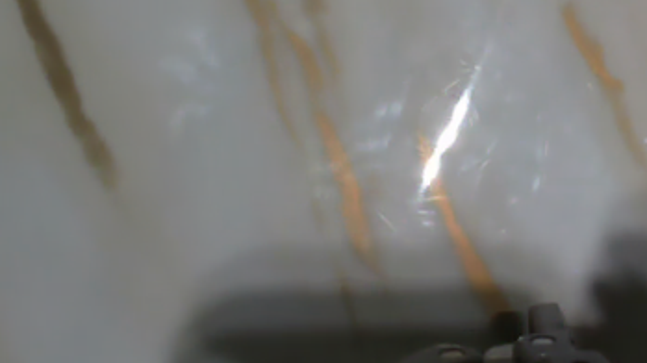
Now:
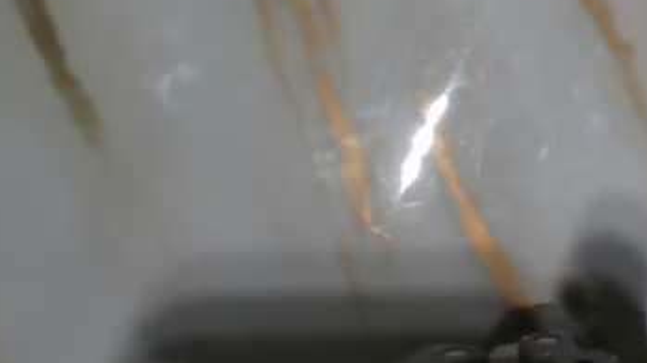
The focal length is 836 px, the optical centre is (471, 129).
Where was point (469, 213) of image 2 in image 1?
[464, 246]
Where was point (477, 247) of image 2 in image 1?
[471, 278]
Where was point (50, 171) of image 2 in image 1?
[70, 208]
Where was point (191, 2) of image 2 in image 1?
[200, 48]
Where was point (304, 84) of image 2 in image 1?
[306, 123]
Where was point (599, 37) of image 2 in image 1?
[590, 75]
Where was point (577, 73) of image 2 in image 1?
[568, 109]
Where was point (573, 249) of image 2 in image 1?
[564, 279]
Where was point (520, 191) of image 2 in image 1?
[512, 224]
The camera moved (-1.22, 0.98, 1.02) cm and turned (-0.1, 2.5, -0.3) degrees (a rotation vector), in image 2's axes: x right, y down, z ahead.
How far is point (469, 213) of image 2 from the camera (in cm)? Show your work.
Match in image 1: (464, 246)
Lens distortion: small
Without the rotation = (464, 246) rotated by (0.1, -2.5, 0.3) degrees = (427, 245)
Shift in x = 427 - 469 = -42 px
Pixels from centre = 427 - 471 = -44 px
Depth = (focal length × move right - pixels from centre × move ahead) / shift = (836 × (-1.22) - (-44) × 1.02) / (-42) = (-1019.92 - (-44.88)) / (-42) = -975.04 / (-42) = 23.2 cm
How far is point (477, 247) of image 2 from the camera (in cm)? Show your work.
Match in image 1: (471, 278)
Lens distortion: small
Without the rotation = (471, 278) rotated by (0.1, -2.5, 0.3) degrees = (434, 277)
Shift in x = 434 - 477 = -43 px
Pixels from centre = 434 - 471 = -37 px
Depth = (focal length × move right - pixels from centre × move ahead) / shift = (836 × (-1.22) - (-37) × 1.02) / (-43) = (-1019.92 - (-37.74)) / (-43) = -982.18 / (-43) = 22.8 cm
